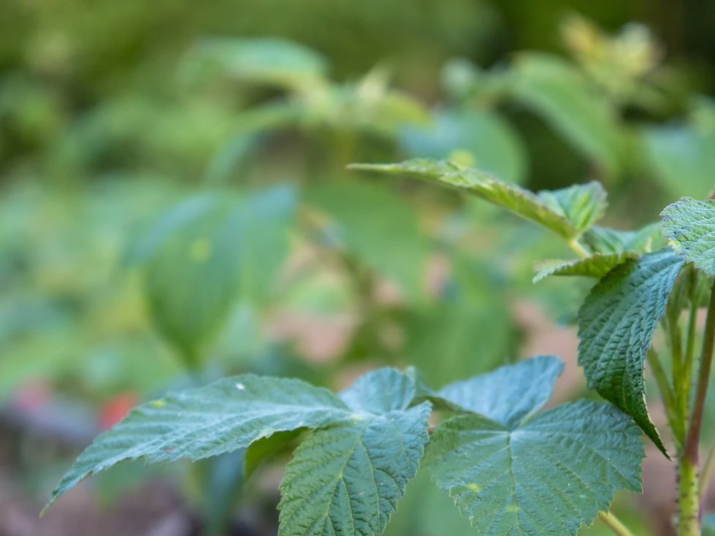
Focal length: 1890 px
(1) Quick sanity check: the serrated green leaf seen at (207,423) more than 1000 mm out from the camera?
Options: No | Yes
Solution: No
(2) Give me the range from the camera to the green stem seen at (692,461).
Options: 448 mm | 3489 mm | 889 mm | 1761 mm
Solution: 448 mm
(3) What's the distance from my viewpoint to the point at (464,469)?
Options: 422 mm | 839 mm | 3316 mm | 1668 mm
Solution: 422 mm
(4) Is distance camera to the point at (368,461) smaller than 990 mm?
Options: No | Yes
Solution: Yes
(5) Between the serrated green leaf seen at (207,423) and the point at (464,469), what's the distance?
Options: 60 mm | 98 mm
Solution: 60 mm
